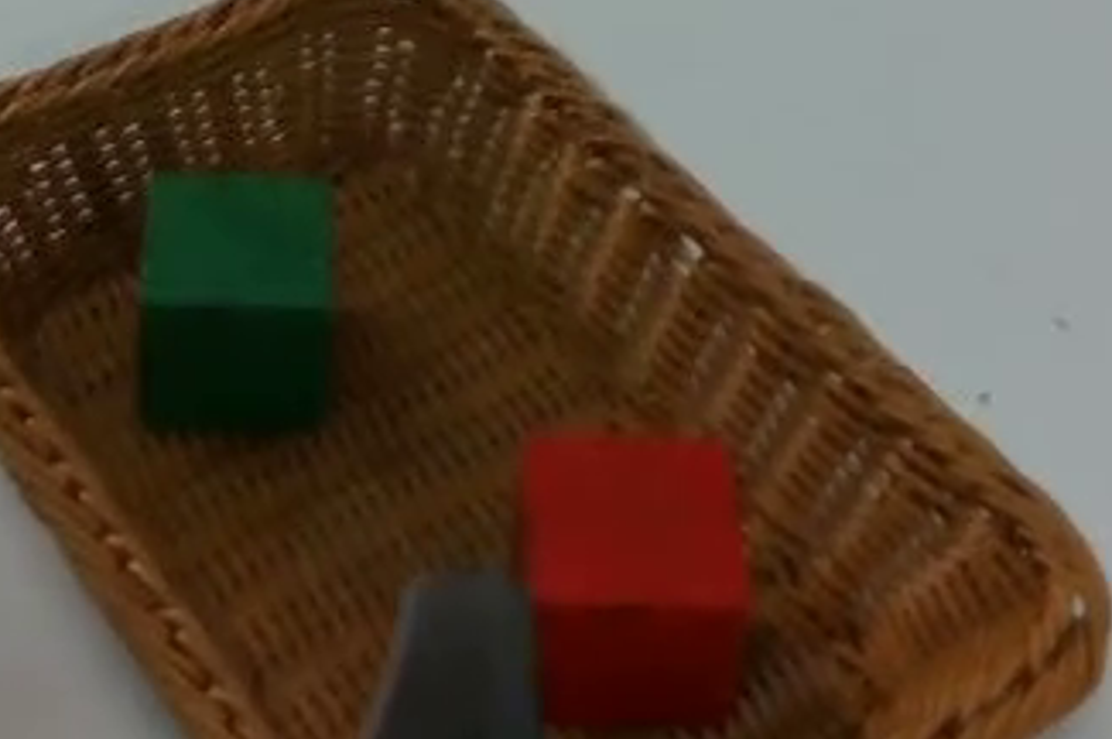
> Does a 6.2 centimeters opening suffice to grasp the red cube near (631, 525) across its width? (Y/N)
Y
> Compute the depth of the wicker basket in camera coordinates. Answer in centimetres.
59.3
> Ignore everything else; how wide is the green cube near (237, 251) in centimetres?
4.8
> What is the longest dimension of the green cube near (237, 251) in centimetres?
6.9
> What's the distance to the green cube near (237, 251) from the camera position in centimetres?
53.5
